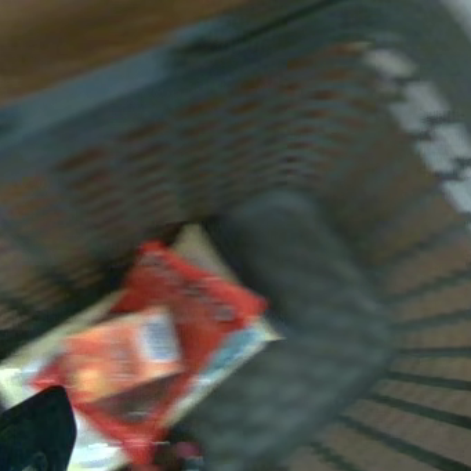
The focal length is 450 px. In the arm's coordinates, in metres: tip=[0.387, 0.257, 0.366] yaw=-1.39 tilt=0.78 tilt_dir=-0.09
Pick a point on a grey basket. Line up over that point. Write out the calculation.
Grey basket: pixel (316, 130)
Spot straight below the gripper: (193, 387)
Gap right in the picture: about 0.081 m
Gap up in the picture: about 0.206 m
Picture right, in the arm's axes = (cos(yaw), sin(yaw)) = (cos(-1.39), sin(-1.39)) = (0.180, -0.984)
Picture up, in the arm's axes = (-sin(yaw), cos(yaw)) = (0.984, 0.180)
Move = gap right * picture right + gap up * picture up = 0.081 * (0.180, -0.984) + 0.206 * (0.984, 0.180) = (0.217, -0.043) m
New position = tip + move = (0.387, 0.257) + (0.217, -0.043) = (0.604, 0.214) m
Distance to move = sqrt(0.217^2 + (-0.043)^2) = 0.221 m
Lined up to begin with (within 0.02 m)? 0.221 >= 0.02, so no
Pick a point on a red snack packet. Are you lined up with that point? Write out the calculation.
Red snack packet: pixel (214, 308)
Spot straight below the gripper: (193, 387)
Gap right in the picture: about 0.012 m
Gap up in the picture: about 0.065 m
Picture right, in the arm's axes = (cos(yaw), sin(yaw)) = (cos(-1.39), sin(-1.39)) = (0.180, -0.984)
Picture up, in the arm's axes = (-sin(yaw), cos(yaw)) = (0.984, 0.180)
Move = gap right * picture right + gap up * picture up = 0.012 * (0.180, -0.984) + 0.065 * (0.984, 0.180) = (0.066, 0.000) m
New position = tip + move = (0.387, 0.257) + (0.066, 0.000) = (0.453, 0.257) m
Distance to move = sqrt(0.066^2 + 0.000^2) = 0.066 m
Lined up (within 0.02 m)? 0.066 >= 0.02, so no
